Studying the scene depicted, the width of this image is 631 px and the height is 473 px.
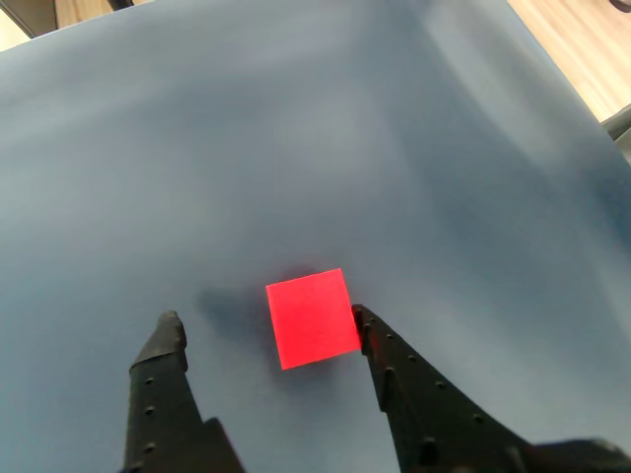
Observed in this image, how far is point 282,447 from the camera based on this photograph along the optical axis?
0.501 feet

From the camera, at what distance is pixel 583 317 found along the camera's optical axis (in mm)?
167

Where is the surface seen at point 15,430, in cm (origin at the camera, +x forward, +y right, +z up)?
(15.3, -13.7, -8.7)

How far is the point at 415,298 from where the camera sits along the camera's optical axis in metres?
0.168

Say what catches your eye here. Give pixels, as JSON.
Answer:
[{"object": "red cube", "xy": [312, 318]}]

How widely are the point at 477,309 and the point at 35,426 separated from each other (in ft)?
0.700

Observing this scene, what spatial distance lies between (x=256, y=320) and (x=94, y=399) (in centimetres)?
8.1

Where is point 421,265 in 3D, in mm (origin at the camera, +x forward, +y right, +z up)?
(172, 54, -12)

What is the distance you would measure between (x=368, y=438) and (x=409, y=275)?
77 mm

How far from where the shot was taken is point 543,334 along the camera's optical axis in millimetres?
165

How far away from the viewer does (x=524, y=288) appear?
17.0 cm

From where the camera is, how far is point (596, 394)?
0.521ft

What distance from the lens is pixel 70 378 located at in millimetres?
158

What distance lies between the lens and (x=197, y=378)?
0.159 metres

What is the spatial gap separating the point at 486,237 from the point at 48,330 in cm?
22.0
